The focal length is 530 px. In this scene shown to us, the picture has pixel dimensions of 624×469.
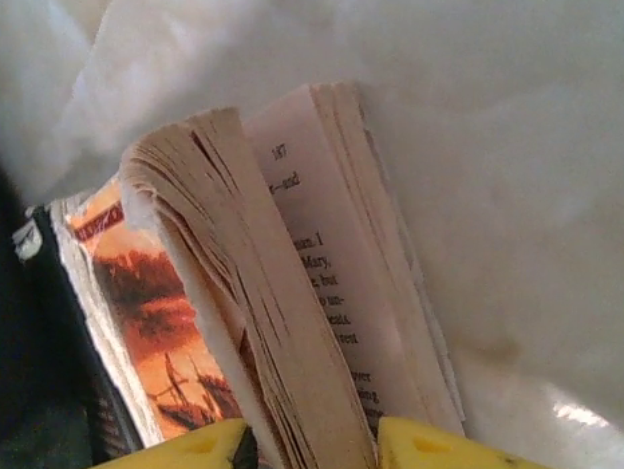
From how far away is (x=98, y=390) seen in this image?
20.1cm

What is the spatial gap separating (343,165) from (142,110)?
3.32 inches

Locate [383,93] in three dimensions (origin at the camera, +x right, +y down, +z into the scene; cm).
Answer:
(1.3, -2.6, 9.8)

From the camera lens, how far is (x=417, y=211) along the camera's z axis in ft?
0.332

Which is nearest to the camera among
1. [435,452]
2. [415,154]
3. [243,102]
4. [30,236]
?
[435,452]

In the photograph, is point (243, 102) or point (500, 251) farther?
point (243, 102)

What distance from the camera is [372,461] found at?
99mm

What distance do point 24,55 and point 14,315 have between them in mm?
99

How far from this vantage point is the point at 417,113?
0.313 feet

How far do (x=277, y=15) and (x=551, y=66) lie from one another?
5.6cm

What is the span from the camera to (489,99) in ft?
0.282

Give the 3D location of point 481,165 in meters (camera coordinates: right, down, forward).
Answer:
(0.029, -0.012, 0.090)

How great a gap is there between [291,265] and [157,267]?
0.153 feet

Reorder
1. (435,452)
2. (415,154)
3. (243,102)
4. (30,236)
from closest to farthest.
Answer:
(435,452)
(415,154)
(243,102)
(30,236)

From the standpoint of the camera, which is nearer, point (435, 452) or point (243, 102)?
point (435, 452)

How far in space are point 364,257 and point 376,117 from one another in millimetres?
28

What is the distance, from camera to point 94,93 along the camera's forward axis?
166 millimetres

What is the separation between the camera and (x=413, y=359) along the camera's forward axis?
9.8 cm

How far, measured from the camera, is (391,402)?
100 millimetres

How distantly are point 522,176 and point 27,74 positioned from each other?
18.3 centimetres

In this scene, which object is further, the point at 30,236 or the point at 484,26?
the point at 30,236

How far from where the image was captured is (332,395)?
92 millimetres

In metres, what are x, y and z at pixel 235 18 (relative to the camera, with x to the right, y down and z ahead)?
(-0.017, -0.048, 0.118)
